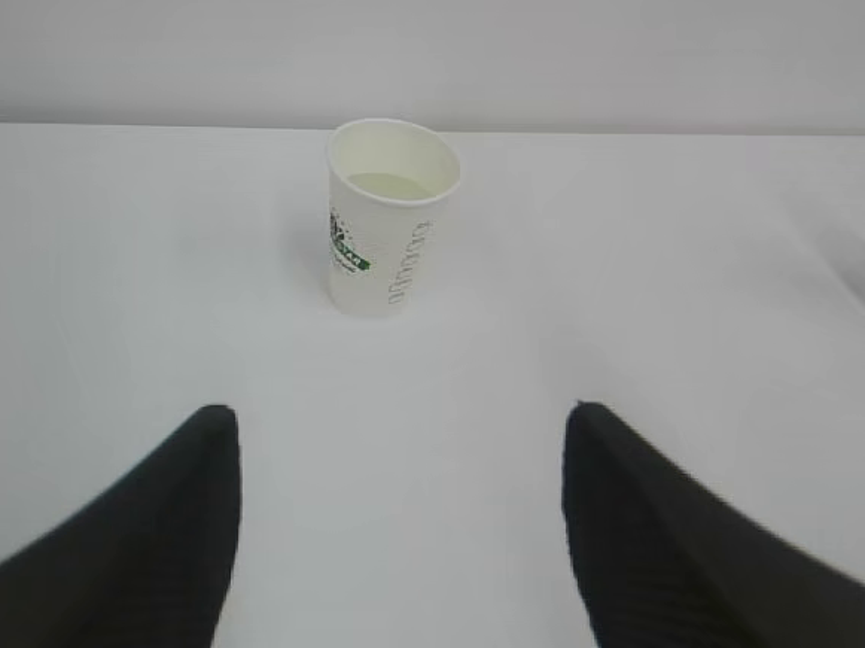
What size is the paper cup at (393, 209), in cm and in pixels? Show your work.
Physical size ≈ 12.8 cm
Opposite edges: (393, 119), (393, 313)
Size in pixels = 313 − 119 = 194 px
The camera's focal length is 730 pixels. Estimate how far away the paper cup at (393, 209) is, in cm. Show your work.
Depth = focal length × physical size / size in pixels = 730 × 12.8 / 194 = 48.2 cm
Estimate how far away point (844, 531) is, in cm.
42.6
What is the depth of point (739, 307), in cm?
55.5
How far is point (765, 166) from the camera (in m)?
0.707
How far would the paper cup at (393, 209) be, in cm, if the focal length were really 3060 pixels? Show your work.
Depth = focal length × physical size / size in pixels = 3060 × 12.8 / 194 = 201.9 cm
